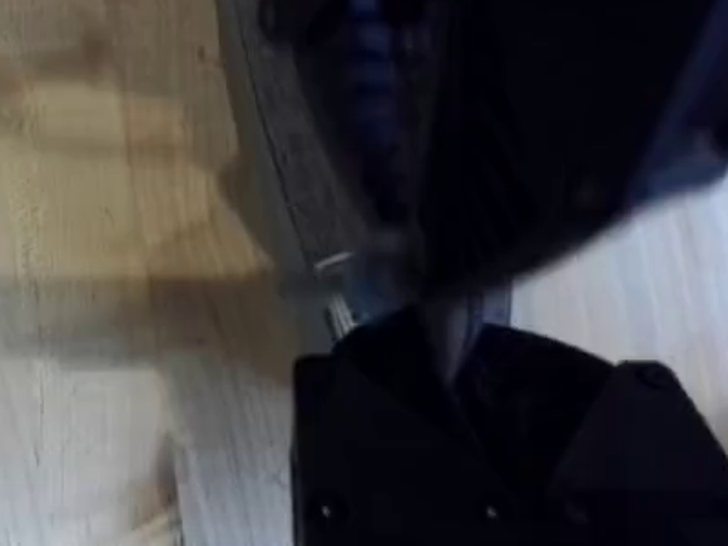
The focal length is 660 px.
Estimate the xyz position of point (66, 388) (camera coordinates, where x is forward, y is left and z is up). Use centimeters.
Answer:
(23.3, 11.0, -4.2)

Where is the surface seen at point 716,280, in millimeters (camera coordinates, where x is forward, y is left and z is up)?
(325, -158, -4)

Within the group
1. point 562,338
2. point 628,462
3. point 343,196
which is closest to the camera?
point 628,462

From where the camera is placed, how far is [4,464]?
222 mm

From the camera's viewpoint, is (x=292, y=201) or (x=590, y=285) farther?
(x=590, y=285)

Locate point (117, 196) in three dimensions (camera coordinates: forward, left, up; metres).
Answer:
(0.248, 0.095, 0.030)

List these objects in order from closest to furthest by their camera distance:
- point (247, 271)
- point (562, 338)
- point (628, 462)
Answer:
1. point (628, 462)
2. point (247, 271)
3. point (562, 338)

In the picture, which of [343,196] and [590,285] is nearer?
[343,196]

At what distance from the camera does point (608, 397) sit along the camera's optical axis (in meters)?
0.156

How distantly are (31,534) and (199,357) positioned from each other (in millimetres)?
87

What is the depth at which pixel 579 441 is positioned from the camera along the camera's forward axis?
0.143 metres

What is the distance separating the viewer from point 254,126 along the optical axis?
248 millimetres

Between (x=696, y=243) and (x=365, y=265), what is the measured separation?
190 millimetres

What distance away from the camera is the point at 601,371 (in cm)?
17.0

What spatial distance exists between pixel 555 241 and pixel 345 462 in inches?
2.53

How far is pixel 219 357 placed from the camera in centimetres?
25.1

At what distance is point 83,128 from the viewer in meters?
0.248

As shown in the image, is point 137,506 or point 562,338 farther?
point 562,338

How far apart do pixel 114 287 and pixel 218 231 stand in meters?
0.046

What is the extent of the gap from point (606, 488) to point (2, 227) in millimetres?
215

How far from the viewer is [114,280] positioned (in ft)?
0.798

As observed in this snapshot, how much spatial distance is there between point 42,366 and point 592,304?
0.229 metres

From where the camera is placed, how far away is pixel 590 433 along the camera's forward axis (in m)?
0.145
